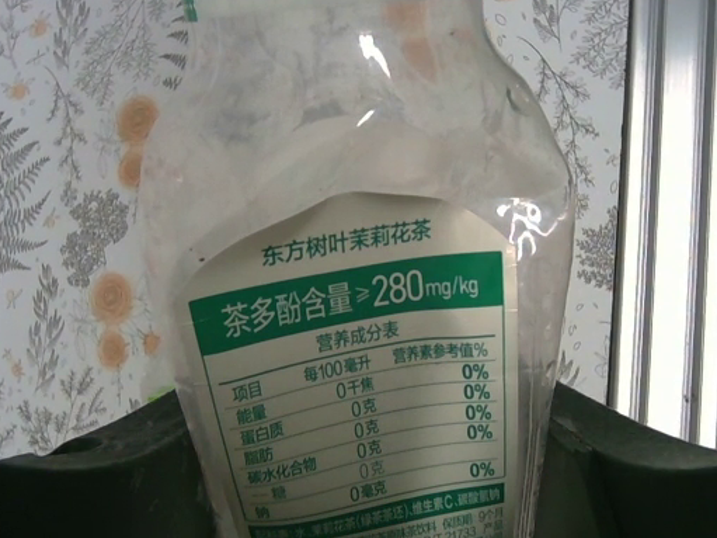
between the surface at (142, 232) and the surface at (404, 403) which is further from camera surface at (142, 232)
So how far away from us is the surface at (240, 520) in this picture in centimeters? 7.7
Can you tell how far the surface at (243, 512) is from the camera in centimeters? 7.7
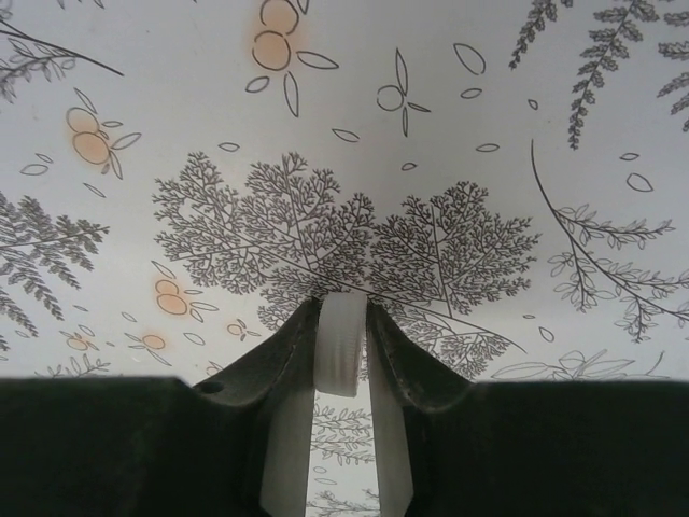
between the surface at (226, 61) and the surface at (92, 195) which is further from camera surface at (92, 195)
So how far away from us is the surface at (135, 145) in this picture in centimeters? 12.1
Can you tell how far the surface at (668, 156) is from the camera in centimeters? 11.1
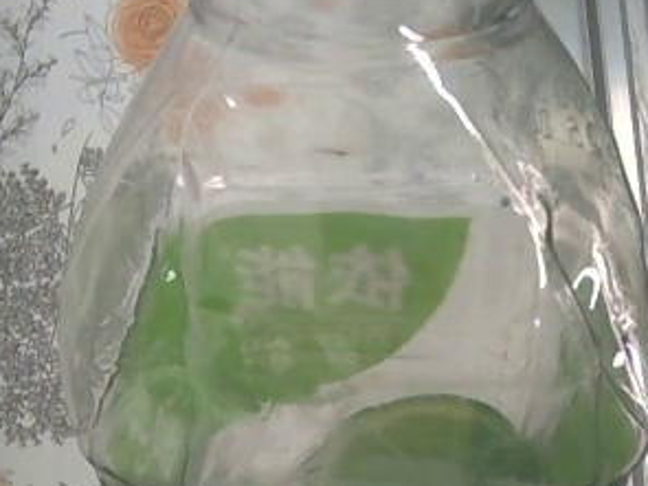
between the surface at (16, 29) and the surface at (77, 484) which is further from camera surface at (16, 29)
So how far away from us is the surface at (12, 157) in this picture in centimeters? 38.7
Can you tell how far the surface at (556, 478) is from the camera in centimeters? 7.2
